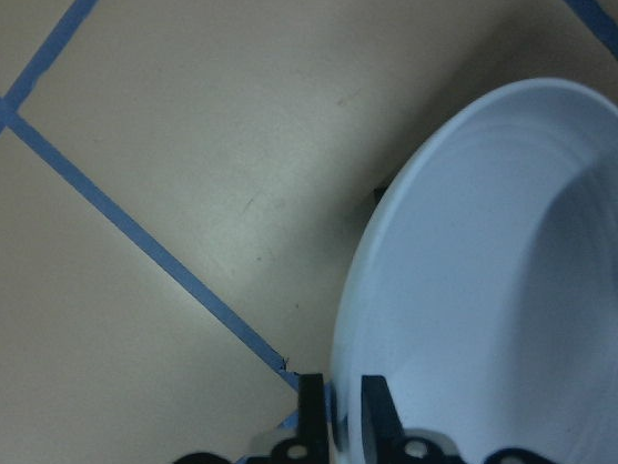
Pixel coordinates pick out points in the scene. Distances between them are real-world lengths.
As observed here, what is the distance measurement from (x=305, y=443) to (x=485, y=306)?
12.5 cm

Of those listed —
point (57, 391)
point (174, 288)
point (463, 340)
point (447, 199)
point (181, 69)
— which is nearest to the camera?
point (447, 199)

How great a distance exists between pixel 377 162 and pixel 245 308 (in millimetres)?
108

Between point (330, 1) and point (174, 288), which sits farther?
point (174, 288)

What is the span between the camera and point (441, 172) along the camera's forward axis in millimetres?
181

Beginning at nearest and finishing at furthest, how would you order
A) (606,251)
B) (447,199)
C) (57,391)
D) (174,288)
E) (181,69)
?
(447,199)
(606,251)
(181,69)
(174,288)
(57,391)

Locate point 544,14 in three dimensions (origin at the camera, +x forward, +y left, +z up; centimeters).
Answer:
(23.6, -10.8, 10.0)

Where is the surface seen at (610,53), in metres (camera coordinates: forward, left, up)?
(0.238, -0.140, 0.083)

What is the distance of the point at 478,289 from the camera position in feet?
0.69

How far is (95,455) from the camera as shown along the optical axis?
1.058 ft

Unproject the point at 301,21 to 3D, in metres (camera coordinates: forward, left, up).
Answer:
(0.246, 0.004, 0.101)

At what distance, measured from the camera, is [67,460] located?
326 mm

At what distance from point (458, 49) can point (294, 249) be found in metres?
0.13

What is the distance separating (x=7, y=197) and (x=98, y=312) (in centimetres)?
8.1

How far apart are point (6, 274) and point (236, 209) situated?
14.3 cm

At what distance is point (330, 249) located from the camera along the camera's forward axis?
27.4 cm

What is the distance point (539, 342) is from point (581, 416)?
43 mm

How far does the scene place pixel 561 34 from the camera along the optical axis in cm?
23.8

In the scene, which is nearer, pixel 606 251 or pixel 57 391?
pixel 606 251

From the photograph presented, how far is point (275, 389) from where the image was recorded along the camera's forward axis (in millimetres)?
299

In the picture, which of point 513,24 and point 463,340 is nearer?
point 463,340

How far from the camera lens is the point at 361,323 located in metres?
0.16

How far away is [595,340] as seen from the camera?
24.2 centimetres
